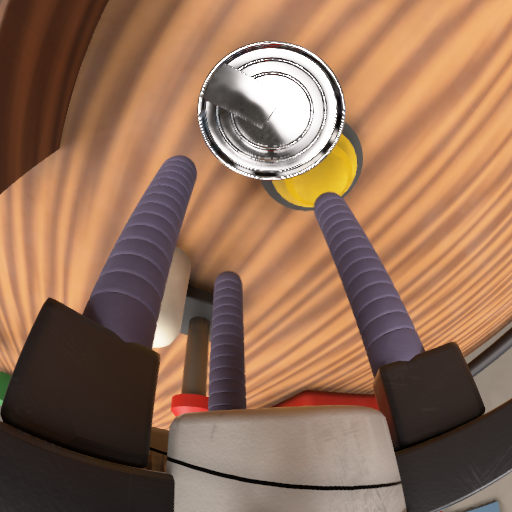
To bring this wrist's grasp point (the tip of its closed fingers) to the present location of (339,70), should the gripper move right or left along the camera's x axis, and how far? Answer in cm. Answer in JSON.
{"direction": "right", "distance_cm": 5.4}

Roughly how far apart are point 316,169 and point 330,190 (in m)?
0.016

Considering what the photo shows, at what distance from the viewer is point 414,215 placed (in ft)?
0.642

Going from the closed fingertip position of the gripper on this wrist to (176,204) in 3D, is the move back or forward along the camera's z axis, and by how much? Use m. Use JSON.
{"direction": "back", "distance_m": 0.058}

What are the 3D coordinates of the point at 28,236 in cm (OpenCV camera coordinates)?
(-21.5, -1.8, 18.6)

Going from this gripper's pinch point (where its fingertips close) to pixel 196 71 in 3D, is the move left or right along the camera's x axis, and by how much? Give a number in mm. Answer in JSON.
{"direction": "left", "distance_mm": 29}

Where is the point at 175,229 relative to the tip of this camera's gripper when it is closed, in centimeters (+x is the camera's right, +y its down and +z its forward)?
(-1.9, 1.2, -6.3)

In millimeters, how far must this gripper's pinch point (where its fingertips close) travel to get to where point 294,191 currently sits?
32

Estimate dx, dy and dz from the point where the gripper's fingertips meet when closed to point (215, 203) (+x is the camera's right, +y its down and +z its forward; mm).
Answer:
(-23, -17, 43)

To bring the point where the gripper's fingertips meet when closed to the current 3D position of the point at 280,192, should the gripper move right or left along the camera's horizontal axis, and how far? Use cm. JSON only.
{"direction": "right", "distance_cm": 2.0}

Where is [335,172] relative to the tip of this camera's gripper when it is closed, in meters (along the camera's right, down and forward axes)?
(0.049, -0.026, -0.002)

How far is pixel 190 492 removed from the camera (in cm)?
2.8

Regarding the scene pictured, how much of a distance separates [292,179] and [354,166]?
44 mm

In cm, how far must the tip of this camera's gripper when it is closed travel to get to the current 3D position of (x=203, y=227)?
6.5

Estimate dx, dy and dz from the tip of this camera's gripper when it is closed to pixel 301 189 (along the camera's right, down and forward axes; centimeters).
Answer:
(3.1, -1.7, 0.4)

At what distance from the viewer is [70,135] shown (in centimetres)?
13.7

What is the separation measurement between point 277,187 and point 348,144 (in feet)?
0.166

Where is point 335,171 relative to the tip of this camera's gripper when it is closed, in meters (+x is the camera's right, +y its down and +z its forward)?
(0.049, -0.026, -0.003)

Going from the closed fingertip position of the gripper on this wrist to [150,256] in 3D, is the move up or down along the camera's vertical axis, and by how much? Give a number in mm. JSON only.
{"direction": "down", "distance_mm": 20}

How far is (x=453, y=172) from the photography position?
0.168 m
